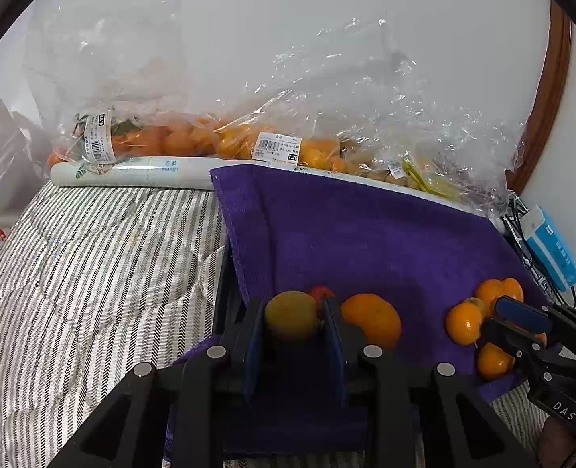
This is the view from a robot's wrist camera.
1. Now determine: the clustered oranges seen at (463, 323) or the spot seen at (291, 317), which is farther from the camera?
The clustered oranges.
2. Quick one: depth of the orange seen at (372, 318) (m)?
About 0.122m.
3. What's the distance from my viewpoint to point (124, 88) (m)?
About 0.187m.
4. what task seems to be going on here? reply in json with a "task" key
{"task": "moving fruit into or out of a purple-lined container"}
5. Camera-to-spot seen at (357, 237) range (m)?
About 0.220m.
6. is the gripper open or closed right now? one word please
closed
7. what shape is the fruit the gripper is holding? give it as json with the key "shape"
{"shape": "round"}
